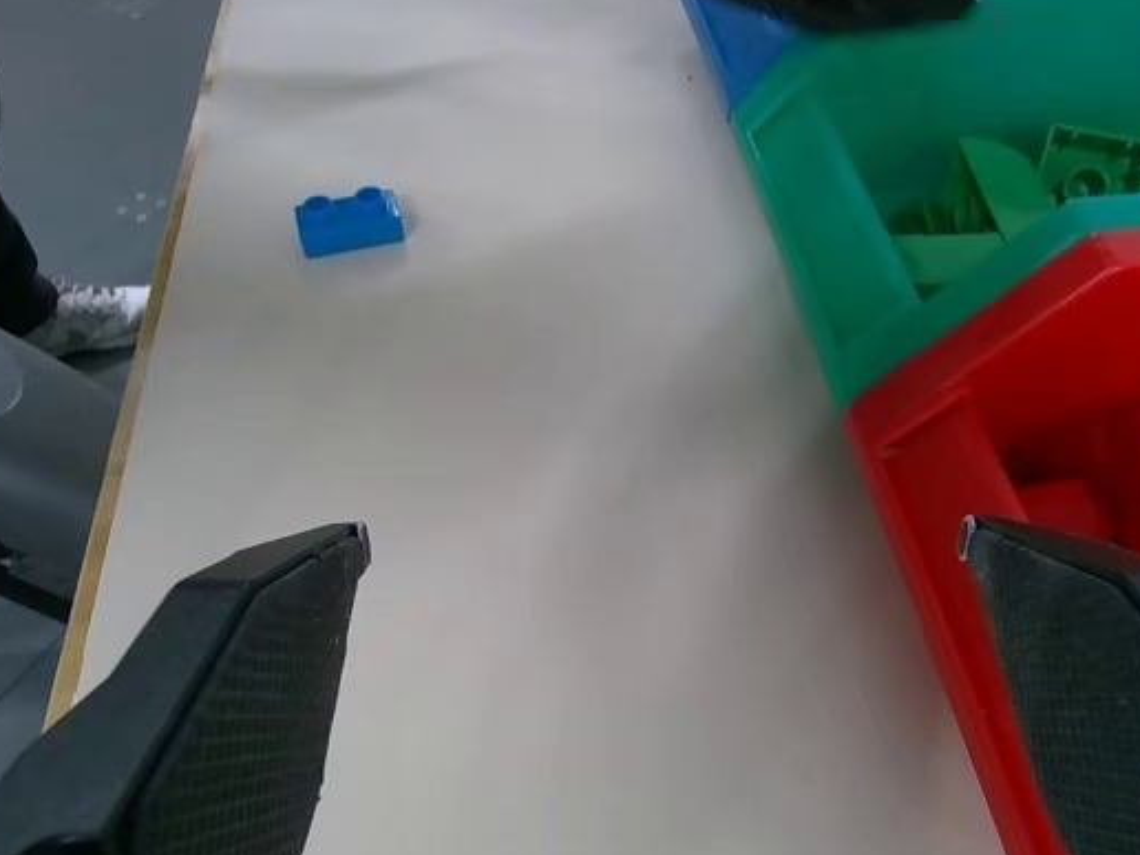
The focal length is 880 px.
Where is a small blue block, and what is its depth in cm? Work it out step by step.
Position in the image: (363, 219)
Edge pixels: (300, 229), (398, 211)
Size in pixels = √((398 - 300)² + (229 - 211)²) = 100 px
Actual size ≈ 3.1 cm
Depth = focal length × actual size / size in pixels = 880 × 3.1 / 100 = 27.3 cm
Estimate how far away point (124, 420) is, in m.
0.233
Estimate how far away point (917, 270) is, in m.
0.236
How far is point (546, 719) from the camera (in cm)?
19.7
